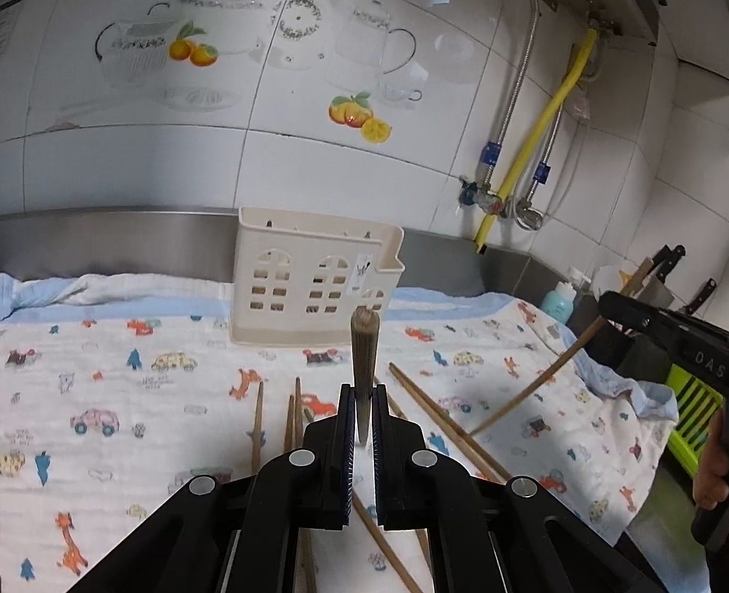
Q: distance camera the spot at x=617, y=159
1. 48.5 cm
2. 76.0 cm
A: 1
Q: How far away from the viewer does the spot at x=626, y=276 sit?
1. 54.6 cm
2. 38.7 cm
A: 1
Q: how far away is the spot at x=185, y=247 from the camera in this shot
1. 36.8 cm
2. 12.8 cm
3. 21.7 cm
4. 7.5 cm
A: 1
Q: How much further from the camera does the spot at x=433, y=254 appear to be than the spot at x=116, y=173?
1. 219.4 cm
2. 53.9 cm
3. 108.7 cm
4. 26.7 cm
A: 4
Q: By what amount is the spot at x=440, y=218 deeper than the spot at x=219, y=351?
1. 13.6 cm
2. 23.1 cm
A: 2
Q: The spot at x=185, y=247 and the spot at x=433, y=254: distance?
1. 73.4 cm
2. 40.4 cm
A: 2
